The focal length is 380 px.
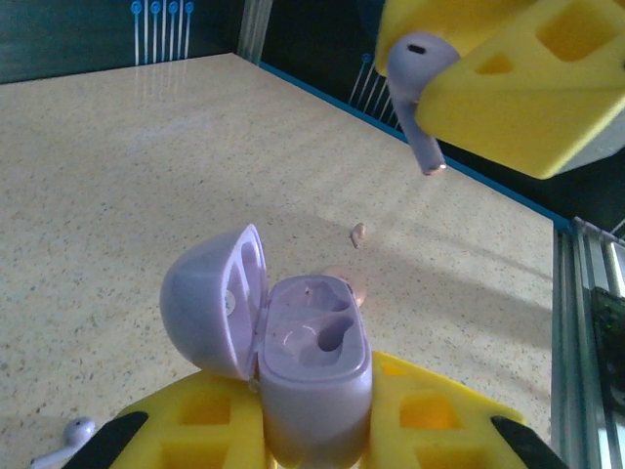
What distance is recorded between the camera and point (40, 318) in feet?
0.876

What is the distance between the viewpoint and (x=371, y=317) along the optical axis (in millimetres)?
359

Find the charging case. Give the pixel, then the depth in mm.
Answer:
(313, 363), 67 mm

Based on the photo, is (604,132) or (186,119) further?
(186,119)

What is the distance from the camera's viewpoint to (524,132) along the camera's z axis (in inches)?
3.20

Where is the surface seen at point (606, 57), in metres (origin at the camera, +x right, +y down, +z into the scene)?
(0.053, -0.032, 0.067)

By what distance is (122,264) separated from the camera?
321 mm

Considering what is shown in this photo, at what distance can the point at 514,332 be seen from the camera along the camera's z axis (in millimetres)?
400

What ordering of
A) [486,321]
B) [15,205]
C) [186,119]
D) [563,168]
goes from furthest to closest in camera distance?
[186,119] > [486,321] > [15,205] > [563,168]

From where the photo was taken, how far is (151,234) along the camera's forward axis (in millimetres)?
356

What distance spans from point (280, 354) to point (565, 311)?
1.758 ft

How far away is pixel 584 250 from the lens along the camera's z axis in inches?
23.33

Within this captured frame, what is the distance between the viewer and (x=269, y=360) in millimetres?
64

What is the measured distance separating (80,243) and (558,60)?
14.01 inches

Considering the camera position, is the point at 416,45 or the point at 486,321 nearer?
the point at 416,45

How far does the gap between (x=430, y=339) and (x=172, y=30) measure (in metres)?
0.640

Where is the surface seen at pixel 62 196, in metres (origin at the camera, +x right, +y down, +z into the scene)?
(-0.238, -0.035, 0.359)

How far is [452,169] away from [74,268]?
1.958 ft
